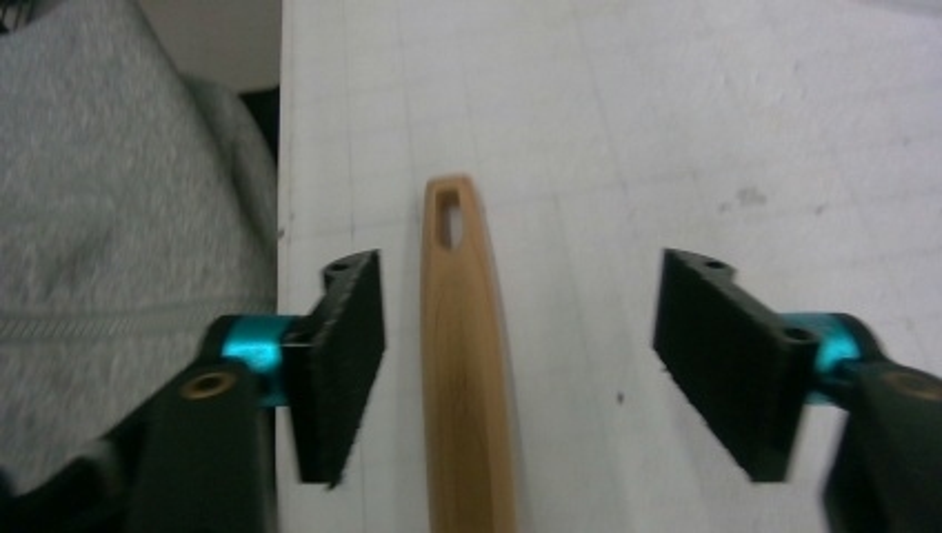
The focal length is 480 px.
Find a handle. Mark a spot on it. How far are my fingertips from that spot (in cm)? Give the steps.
Where the fingertips would meet: pixel (508, 294), depth ≈ 11.2 cm
Handle: pixel (467, 367), depth ≈ 14.1 cm
Ahead = object depth − fingertip depth = 14.1 − 11.2 = 2.9 cm
Right of the fingertips ≈ -1.0 cm
Down from the fingertips ≈ 2.3 cm
Distance = √(ahead² + right² + down²) = √(2.9² + (-1.0)² + 2.3²) = 3.8 cm
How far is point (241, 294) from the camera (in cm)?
22.7
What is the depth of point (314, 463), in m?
0.07
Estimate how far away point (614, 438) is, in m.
0.14
